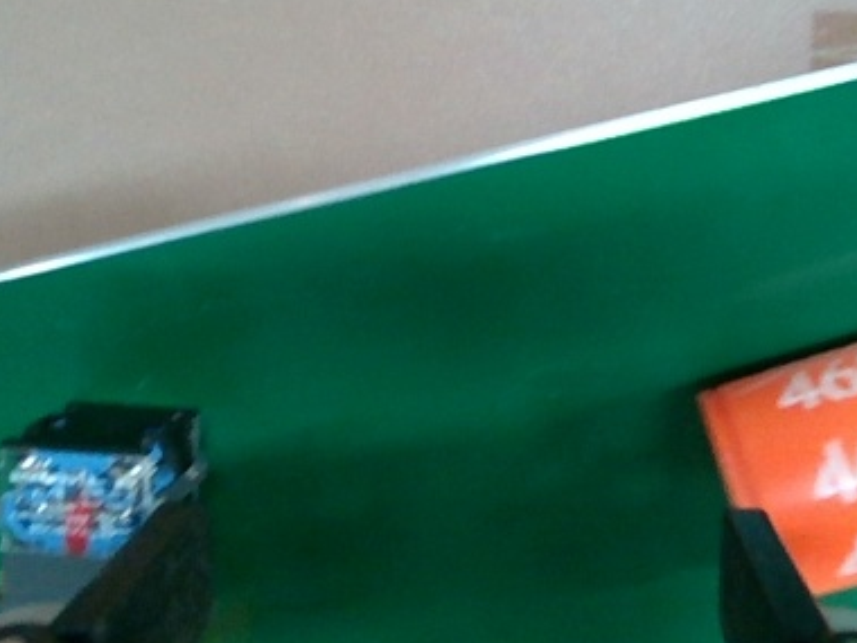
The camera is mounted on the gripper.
Figure out the distance from the fingertips to the green tray at (443, 368). In m, please.
0.048
